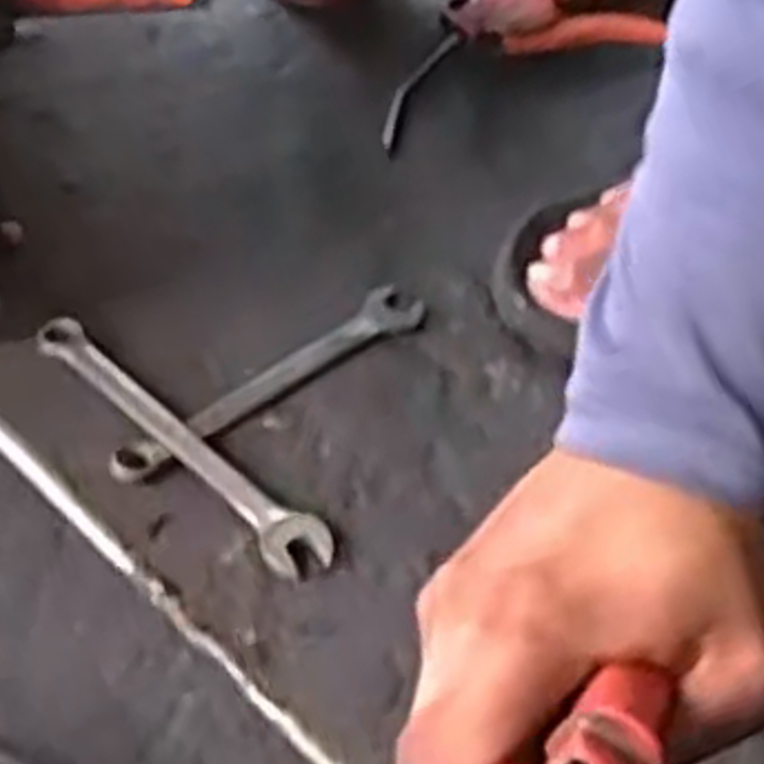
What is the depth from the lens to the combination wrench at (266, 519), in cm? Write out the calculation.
Opposite edges: (55, 320), (324, 574)
Real size across the line of sight ≈ 14.8 cm
Apparent size = √((324 - 55)² + (574 - 320)²) = 370 px
Focal length ≈ 1380 px
Depth = focal length × real size / apparent size = 1380 × 14.8 / 370 = 55.2 cm
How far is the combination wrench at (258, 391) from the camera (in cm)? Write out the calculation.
Opposite edges: (111, 476), (419, 298)
Real size across the line of sight ≈ 14.9 cm
Apparent size = √((419 - 111)² + (476 - 298)²) = 356 px
Depth = focal length × real size / apparent size = 1380 × 14.9 / 356 = 57.8 cm
